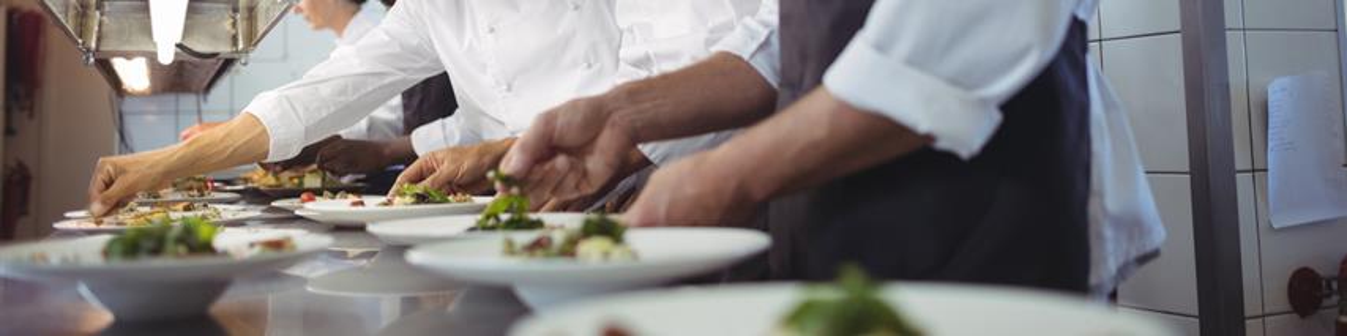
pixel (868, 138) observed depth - 1.4 metres.
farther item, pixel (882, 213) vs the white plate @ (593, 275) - Pixel (882, 213).
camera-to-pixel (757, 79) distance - 1.7 metres.
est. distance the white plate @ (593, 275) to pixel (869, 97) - 0.3 metres.
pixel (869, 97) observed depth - 1.3 metres.
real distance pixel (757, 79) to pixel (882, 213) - 0.3 metres.
